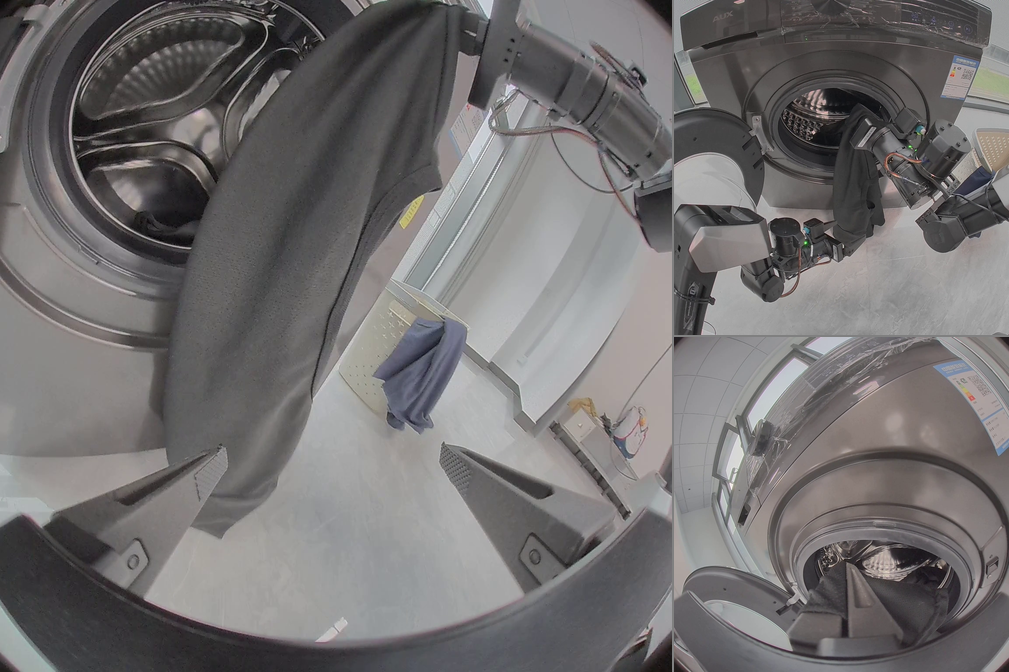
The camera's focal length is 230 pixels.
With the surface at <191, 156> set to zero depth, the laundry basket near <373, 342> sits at thirty-eight centimetres.
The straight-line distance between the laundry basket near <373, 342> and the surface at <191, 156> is sixty-two centimetres.
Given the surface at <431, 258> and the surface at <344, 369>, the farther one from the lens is the surface at <431, 258>.
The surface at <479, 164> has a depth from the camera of one hundred forty-two centimetres.
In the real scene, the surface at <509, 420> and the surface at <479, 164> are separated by two hundred one centimetres, point to point.
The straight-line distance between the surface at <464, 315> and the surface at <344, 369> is one hundred ninety-one centimetres.
